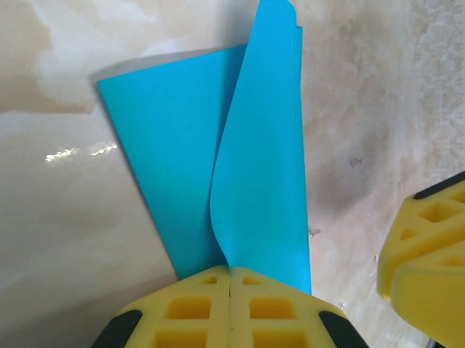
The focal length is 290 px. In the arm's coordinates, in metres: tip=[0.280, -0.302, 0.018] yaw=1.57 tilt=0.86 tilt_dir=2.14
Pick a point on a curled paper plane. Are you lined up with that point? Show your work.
Curled paper plane: at (208, 123)
Going straight down, the gripper lands at: (222, 277)
Gap right in the image ≈ -0.009 m
Gap up in the image ≈ 0.050 m
Image right, in the arm's axes = (cos(yaw), sin(yaw)) = (cos(1.57), sin(1.57)) = (0.001, 1.000)
Image up, in the arm's axes = (-sin(yaw), cos(yaw)) = (-1.000, 0.001)
Move = gap right · image right + gap up · image up = -0.009 · (0.001, 1.000) + 0.050 · (-1.000, 0.001) = (-0.050, -0.009) m
Target = tip + move = (0.280, -0.302) + (-0.050, -0.009) = (0.230, -0.311) m
Distance to move = √((-0.050)² + (-0.009)²) = 0.051 m
Lined up (within 0.02 m)? 0.051 ≥ 0.02, so no
